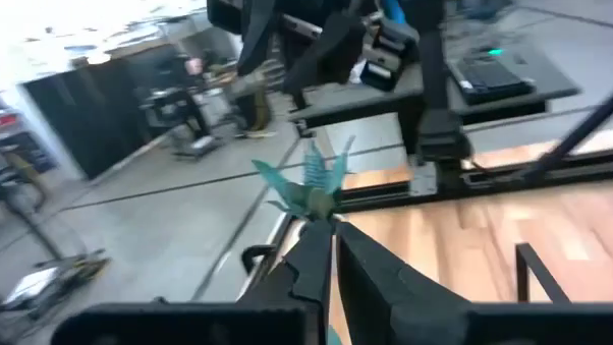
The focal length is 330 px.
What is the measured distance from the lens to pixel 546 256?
481 millimetres

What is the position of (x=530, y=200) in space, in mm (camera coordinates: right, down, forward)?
(401, 51, 591)

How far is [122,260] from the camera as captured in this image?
273.8cm

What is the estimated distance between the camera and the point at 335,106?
1019mm

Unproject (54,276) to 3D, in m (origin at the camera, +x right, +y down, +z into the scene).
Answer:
(-1.999, 0.823, 2.550)

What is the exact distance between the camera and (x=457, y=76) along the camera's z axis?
1000 millimetres

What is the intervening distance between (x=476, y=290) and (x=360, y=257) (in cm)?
48.1

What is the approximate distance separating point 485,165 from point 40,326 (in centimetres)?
295.4

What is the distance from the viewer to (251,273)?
66.1 centimetres

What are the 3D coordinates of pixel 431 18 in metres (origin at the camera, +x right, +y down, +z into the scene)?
(0.212, -0.262, 0.563)

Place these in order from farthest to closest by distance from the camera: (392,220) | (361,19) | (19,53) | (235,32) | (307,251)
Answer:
(19,53), (392,220), (235,32), (361,19), (307,251)

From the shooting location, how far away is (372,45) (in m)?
0.268

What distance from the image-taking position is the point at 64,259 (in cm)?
279.0

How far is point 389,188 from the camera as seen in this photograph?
0.751m

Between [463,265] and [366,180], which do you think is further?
[366,180]

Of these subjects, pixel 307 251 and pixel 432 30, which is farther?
pixel 432 30

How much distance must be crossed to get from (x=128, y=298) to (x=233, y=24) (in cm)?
249.2

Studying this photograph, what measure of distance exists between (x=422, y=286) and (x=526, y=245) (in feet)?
0.936

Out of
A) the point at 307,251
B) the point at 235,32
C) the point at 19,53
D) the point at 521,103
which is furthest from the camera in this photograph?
the point at 19,53

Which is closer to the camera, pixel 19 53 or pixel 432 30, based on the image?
pixel 432 30

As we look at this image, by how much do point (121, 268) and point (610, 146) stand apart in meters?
3.004

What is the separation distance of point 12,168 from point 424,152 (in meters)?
2.945

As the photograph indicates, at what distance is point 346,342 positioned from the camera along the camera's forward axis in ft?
1.535
